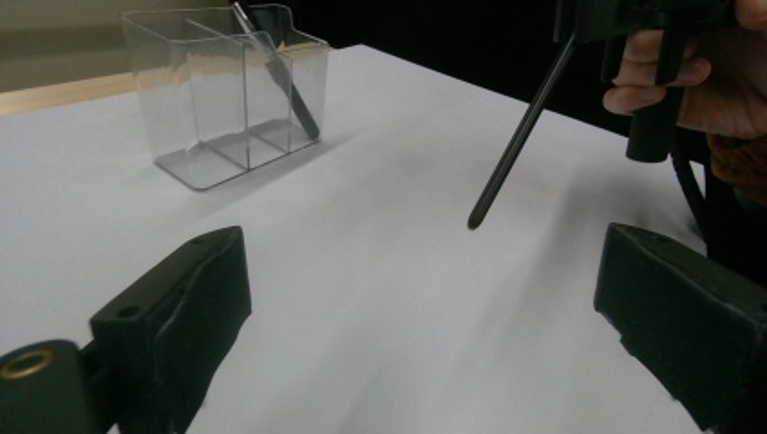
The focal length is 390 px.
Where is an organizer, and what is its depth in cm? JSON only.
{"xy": [230, 82], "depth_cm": 24.7}
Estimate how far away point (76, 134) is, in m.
0.300
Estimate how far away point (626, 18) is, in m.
0.160
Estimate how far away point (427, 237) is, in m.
0.272
